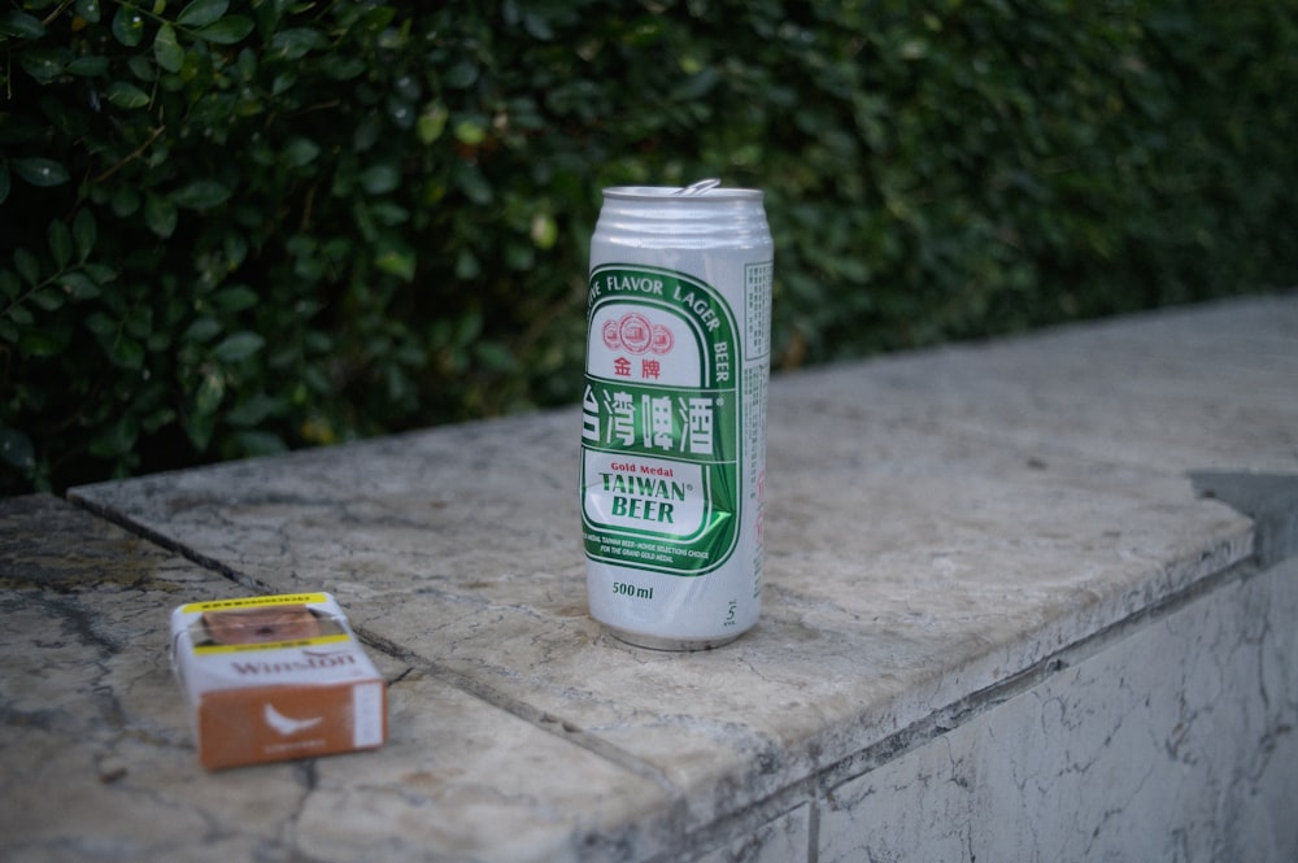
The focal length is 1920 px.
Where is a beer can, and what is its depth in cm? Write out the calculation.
Pixel: (678, 414)
Opposite edges: (670, 648), (682, 188)
Size in the image = √((682 - 670)² + (648 - 188)²) = 460 px
Physical size ≈ 16.8 cm
Distance = focal length × physical size / size in the image = 1920 × 16.8 / 460 = 70.1 cm
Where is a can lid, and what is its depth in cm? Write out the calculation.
Pixel: (684, 192)
Opposite edges: (604, 191), (761, 192)
Size in the image = √((761 - 604)² + (192 - 191)²) = 157 px
Physical size ≈ 5.6 cm
Distance = focal length × physical size / size in the image = 1920 × 5.6 / 157 = 68.5 cm
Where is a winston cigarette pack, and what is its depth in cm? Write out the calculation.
Pixel: (275, 679)
Opposite edges: (171, 648), (384, 710)
Size in the image = √((384 - 171)² + (710 - 648)²) = 222 px
Physical size ≈ 7.4 cm
Distance = focal length × physical size / size in the image = 1920 × 7.4 / 222 = 64.0 cm
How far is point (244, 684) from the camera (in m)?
0.63
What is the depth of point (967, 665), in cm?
74.8
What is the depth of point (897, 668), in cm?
73.2
